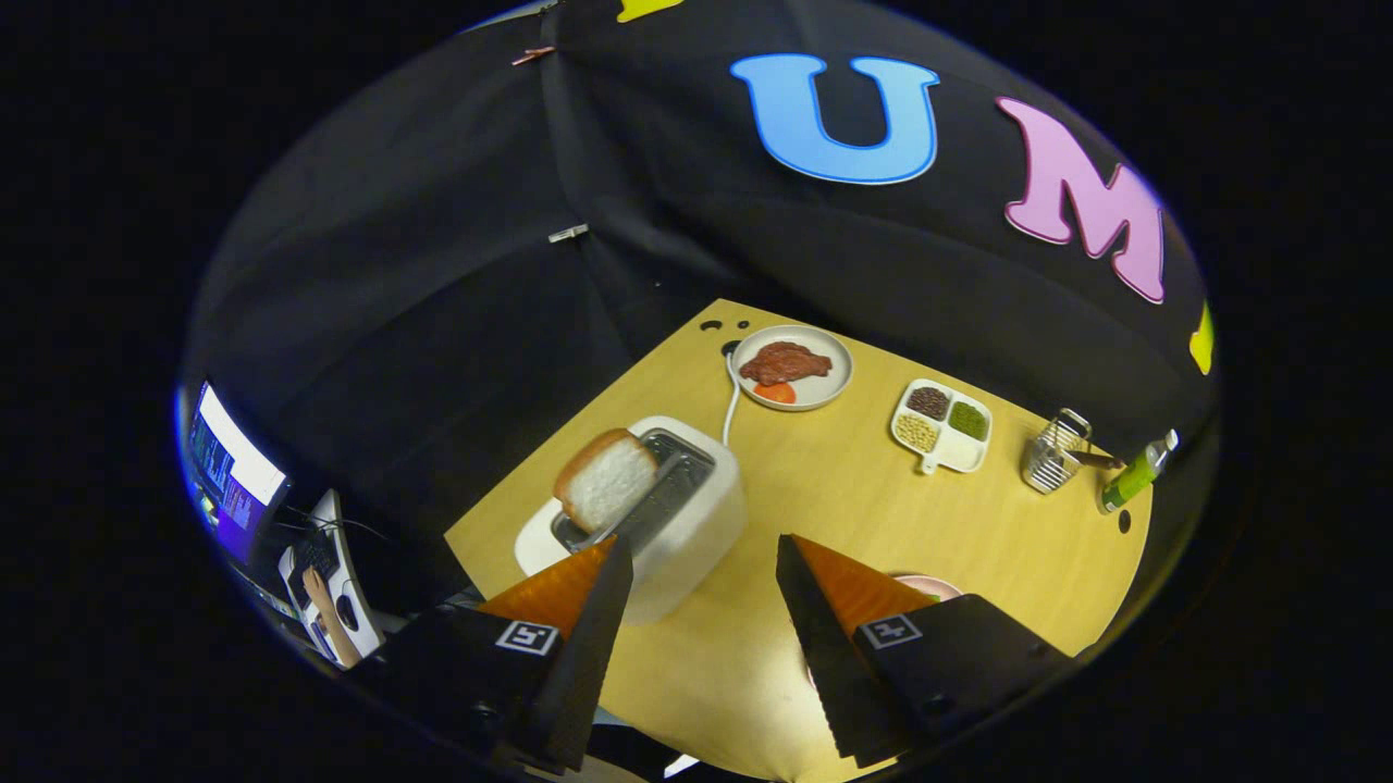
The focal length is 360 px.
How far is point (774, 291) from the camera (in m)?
0.718
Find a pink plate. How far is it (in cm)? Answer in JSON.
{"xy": [935, 584], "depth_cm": 28.6}
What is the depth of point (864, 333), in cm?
65.3
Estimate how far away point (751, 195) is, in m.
0.548
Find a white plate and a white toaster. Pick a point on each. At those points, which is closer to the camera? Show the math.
White plate: at (830, 383), depth ~ 55.4 cm
White toaster: at (697, 522), depth ~ 26.7 cm
Compare the depths: 26.7 < 55.4
Closer: white toaster
